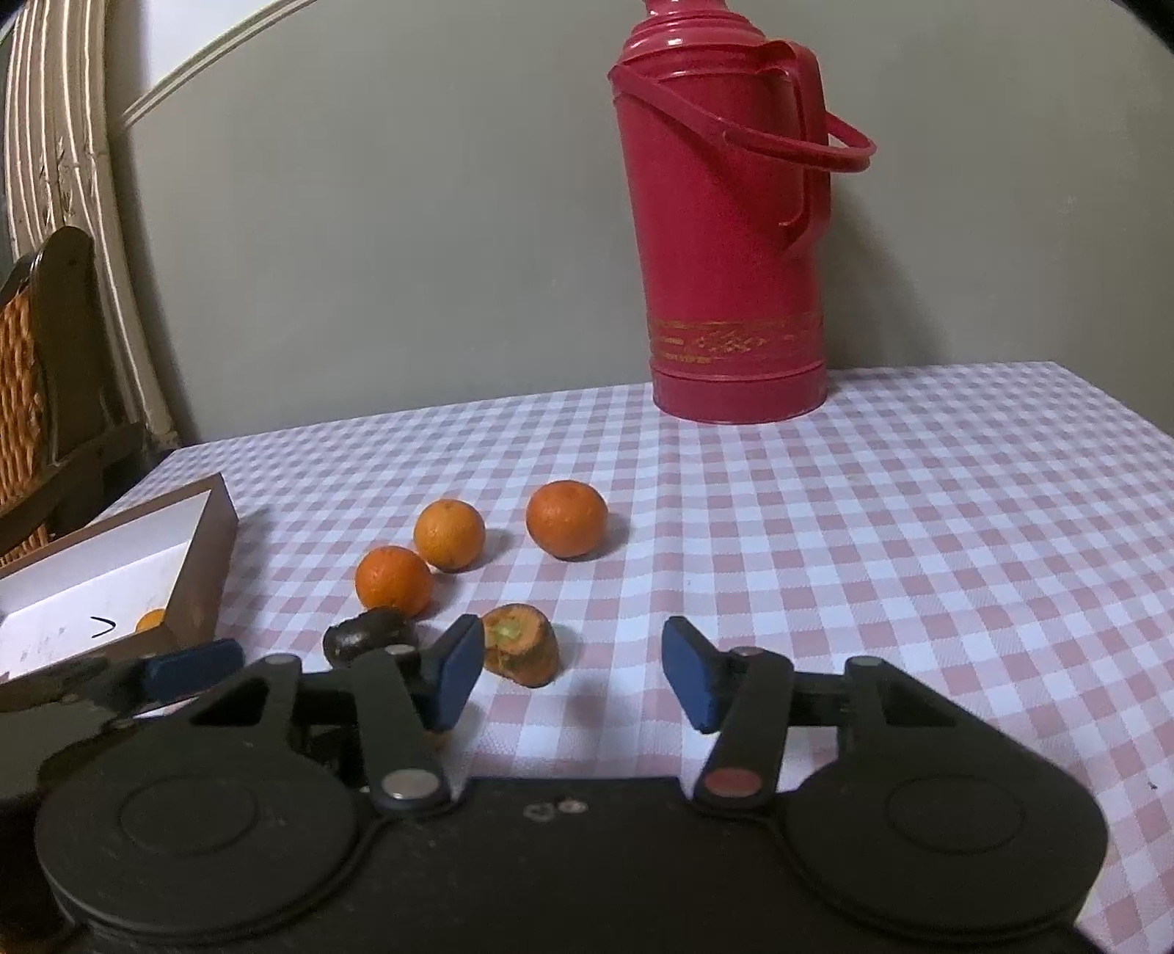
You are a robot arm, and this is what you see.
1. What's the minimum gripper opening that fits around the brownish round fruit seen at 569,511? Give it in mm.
40 mm.
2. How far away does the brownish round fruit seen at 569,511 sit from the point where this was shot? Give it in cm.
26.9 cm.
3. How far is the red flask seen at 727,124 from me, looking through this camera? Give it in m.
0.255 m.
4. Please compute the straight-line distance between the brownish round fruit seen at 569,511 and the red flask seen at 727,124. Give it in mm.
242 mm.
